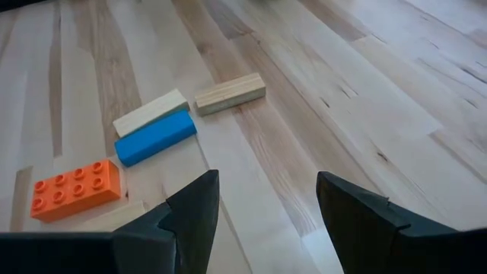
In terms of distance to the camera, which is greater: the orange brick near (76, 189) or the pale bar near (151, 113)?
The pale bar is more distant.
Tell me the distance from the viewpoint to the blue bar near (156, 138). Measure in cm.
Roughly 23.4 cm.
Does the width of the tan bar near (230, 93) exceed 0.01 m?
Yep
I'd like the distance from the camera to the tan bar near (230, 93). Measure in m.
That's 0.259 m.
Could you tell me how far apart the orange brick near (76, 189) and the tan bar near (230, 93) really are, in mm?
My estimate is 164 mm.
